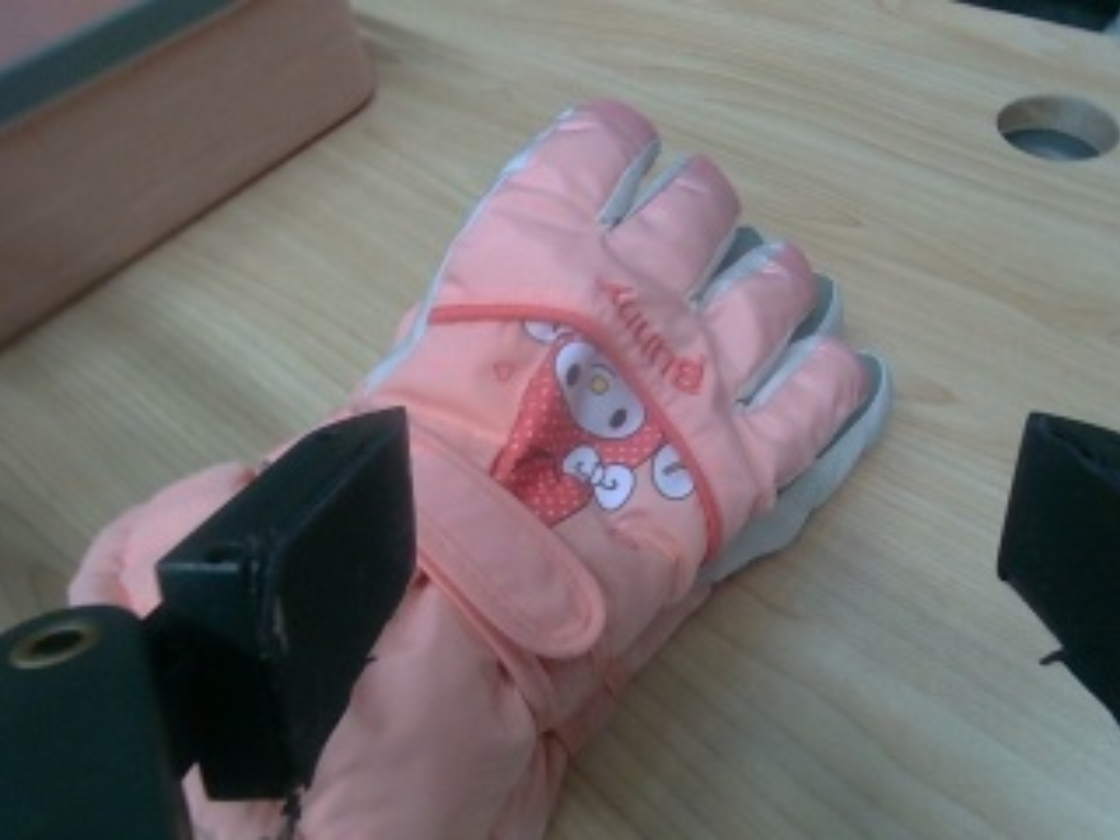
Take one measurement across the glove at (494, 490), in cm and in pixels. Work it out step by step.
Real size ≈ 10.0 cm
Edges: (366, 381), (668, 637)
Size in pixels = √((668 - 366)² + (637 - 381)²) = 396 px
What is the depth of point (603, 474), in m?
0.166
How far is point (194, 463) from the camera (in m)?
0.265
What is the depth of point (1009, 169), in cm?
31.8
